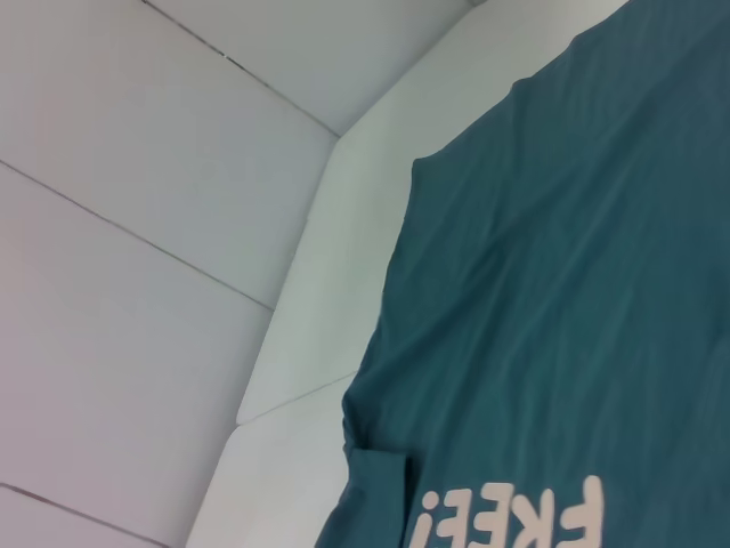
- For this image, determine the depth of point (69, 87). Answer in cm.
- It's 104.9 cm away.
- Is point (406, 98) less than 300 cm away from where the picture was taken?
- Yes
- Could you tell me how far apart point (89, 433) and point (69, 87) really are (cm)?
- It comes to 51.4 cm.
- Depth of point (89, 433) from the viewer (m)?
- It's about 0.923 m away.
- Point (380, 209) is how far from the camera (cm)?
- The depth is 92.5 cm.
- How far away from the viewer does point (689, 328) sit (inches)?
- About 15.3 in.
